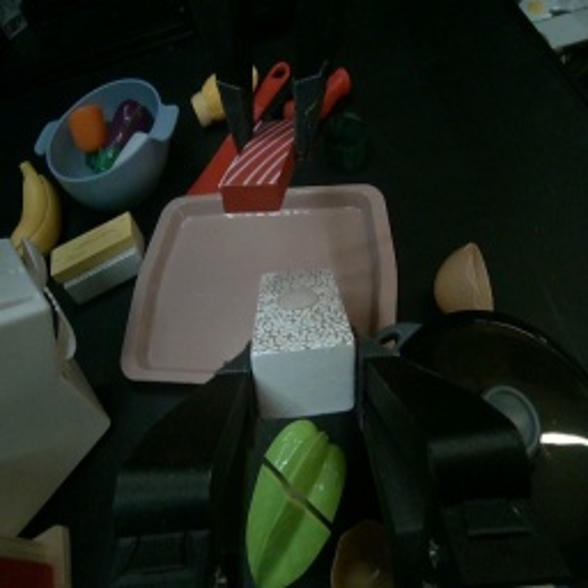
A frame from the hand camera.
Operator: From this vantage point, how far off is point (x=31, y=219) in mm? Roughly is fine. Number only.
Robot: 364
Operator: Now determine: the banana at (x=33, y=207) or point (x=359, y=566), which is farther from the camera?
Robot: banana at (x=33, y=207)
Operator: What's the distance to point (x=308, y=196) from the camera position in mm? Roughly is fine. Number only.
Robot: 343
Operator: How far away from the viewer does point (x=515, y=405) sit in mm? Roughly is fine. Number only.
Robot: 161
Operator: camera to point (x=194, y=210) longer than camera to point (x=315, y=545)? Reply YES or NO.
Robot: YES
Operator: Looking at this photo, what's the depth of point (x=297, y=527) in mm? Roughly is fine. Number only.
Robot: 199
